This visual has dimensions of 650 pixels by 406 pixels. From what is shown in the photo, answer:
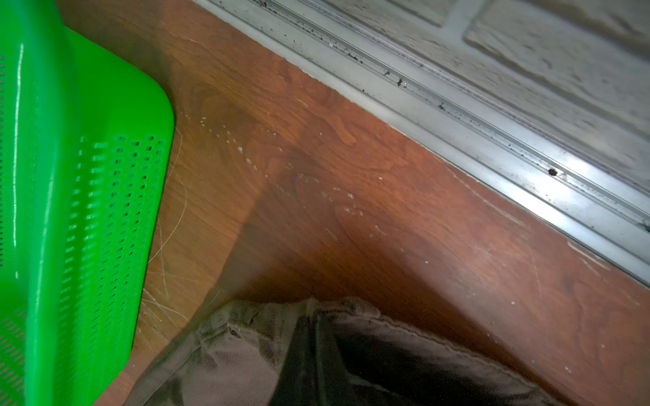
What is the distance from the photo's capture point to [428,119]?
6.43 inches

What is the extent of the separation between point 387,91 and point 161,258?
0.251 metres

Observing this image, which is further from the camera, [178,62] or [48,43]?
[178,62]

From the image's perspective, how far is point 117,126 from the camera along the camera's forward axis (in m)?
0.140

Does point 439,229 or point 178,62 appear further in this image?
point 178,62

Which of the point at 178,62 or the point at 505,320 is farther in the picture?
the point at 178,62

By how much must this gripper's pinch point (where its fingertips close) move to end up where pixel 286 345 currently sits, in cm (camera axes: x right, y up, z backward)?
(-1.5, -3.6, -4.9)

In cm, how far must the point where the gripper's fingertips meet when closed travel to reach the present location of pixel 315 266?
8.9

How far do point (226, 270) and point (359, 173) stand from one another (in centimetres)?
14.4

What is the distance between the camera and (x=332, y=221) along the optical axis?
0.173m

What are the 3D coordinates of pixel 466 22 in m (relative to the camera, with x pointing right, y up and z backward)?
(0.077, 0.083, -0.115)

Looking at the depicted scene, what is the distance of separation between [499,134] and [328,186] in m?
0.120

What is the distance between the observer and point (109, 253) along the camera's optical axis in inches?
6.74

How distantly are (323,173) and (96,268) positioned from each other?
17.6 cm

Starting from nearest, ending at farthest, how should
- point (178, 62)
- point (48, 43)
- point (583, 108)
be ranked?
point (48, 43), point (583, 108), point (178, 62)

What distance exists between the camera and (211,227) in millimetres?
206

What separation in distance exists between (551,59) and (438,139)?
0.065 metres

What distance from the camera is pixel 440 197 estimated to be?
0.492 ft

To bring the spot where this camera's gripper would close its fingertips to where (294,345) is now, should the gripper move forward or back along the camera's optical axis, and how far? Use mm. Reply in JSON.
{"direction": "back", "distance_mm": 20}

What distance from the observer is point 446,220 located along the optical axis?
0.151 metres

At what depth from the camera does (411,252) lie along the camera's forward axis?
16.0 cm

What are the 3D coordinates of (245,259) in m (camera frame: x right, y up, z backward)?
(-0.059, -0.051, -0.201)

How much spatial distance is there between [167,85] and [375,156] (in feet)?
0.597

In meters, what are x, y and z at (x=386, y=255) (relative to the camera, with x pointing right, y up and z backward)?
(0.054, -0.039, -0.166)

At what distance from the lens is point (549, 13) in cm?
8.6

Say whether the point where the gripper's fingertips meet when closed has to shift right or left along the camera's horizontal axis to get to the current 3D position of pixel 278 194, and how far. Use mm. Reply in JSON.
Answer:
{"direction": "left", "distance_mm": 27}

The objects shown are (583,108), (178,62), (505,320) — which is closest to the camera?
(583,108)
